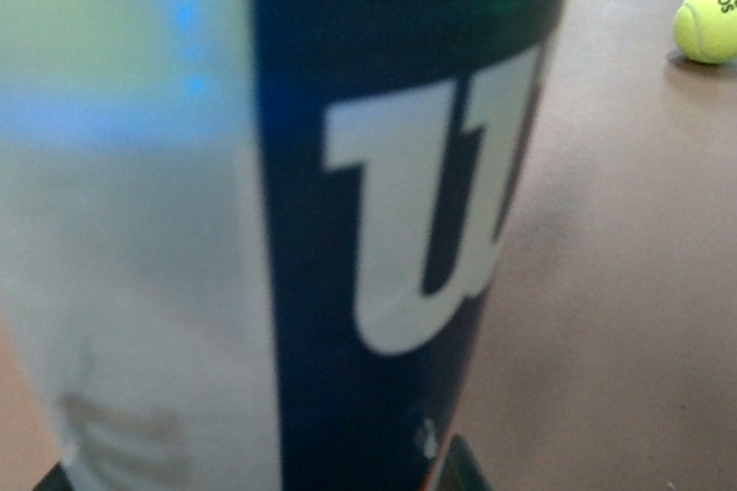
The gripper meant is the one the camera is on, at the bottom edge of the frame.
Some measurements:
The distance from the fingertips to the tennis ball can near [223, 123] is 13.5 cm.
